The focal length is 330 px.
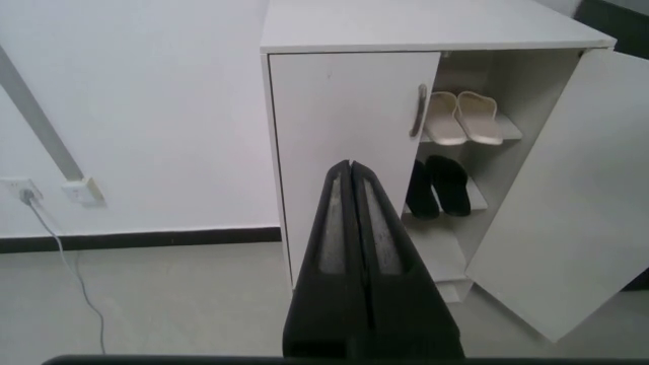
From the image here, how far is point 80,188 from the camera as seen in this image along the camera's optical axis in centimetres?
90.3

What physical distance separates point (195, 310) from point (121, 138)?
20.55 inches

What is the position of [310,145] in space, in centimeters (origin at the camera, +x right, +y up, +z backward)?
(-1.8, 6.6, -54.1)

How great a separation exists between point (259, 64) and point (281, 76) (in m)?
0.307

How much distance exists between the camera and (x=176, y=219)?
1.051m

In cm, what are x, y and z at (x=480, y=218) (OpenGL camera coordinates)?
(40.2, -8.2, -84.1)

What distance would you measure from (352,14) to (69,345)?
42.81 inches

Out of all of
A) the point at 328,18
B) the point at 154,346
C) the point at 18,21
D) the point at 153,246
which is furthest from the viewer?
the point at 153,246

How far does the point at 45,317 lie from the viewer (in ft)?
3.130

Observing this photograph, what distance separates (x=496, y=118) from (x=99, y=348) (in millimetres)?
1135

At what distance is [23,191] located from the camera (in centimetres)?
92.9

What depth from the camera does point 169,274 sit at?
104.8cm

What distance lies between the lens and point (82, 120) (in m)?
0.794

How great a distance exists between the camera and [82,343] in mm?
908

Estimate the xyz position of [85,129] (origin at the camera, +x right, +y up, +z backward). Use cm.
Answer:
(-57.8, 13.9, -81.1)

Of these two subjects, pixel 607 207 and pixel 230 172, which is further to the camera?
pixel 230 172

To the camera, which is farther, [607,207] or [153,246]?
[153,246]

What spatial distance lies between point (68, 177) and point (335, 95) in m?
0.809

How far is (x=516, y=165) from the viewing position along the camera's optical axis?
2.261 ft

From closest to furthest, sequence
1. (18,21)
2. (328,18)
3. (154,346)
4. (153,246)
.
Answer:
(328,18) < (18,21) < (154,346) < (153,246)

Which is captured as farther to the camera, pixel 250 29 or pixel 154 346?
pixel 154 346

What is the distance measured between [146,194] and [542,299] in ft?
3.464

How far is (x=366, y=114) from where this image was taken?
0.514 meters
